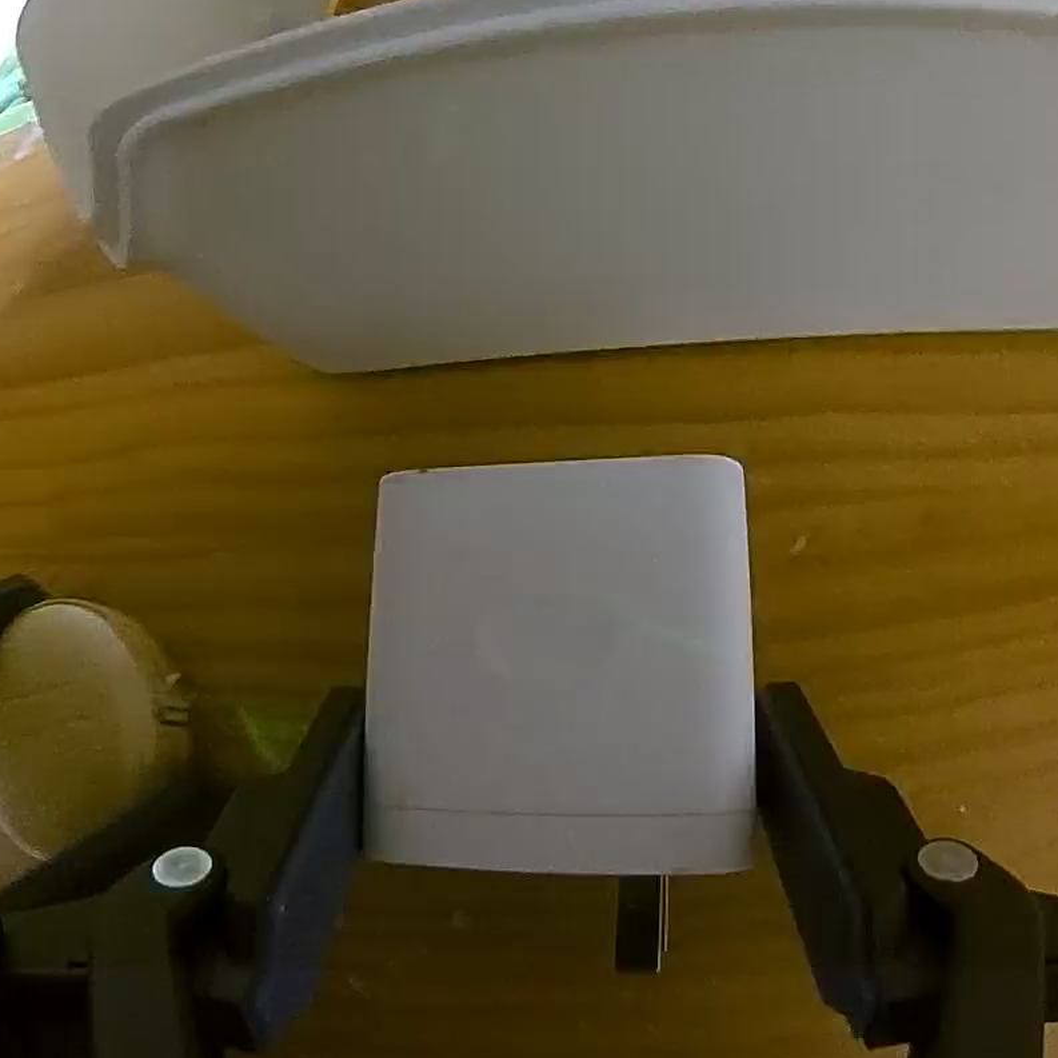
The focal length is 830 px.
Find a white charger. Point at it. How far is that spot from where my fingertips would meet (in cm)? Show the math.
Where the fingertips would meet: pixel (573, 716), depth: about 12.9 cm
White charger: pixel (557, 663), depth: about 10.2 cm
Ahead = object depth - fingertip depth = 10.2 - 12.9 = -2.7 cm
Right of the fingertips: about -0.2 cm
Down from the fingertips: about -1.5 cm
Total distance = sqrt(ahead^2 + right^2 + down^2) = sqrt((-2.7)^2 + (-0.2)^2 + (-1.5)^2) = 3.1 cm
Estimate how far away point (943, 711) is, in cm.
11.9
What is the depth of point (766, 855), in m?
0.116
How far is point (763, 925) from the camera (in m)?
0.114
